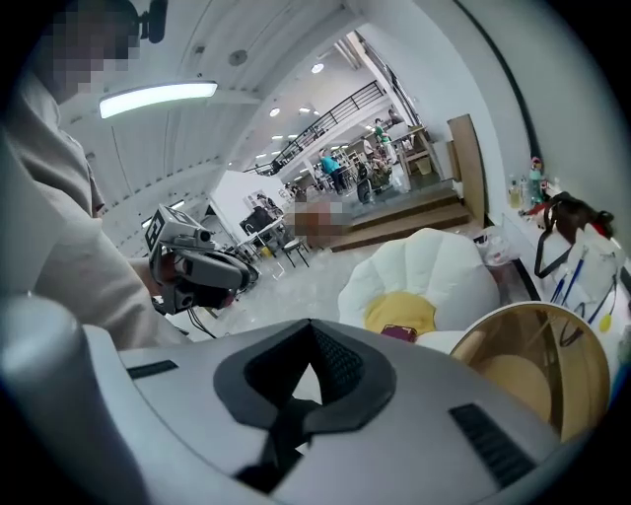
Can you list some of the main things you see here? A white padded chair, a yellow cushion, a round mirror, steps, a railing and people
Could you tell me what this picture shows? It is a fisheye view past a grey gripper of a large white indoor space, with a person in a light top on the left, a white padded chair, and more people near a raised area at the back.
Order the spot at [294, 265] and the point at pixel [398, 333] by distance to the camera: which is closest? the point at pixel [398, 333]
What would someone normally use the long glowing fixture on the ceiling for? It is used to light up the room.
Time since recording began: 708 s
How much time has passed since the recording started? 708 seconds
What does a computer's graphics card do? It processes the images and video that are shown on the screen.
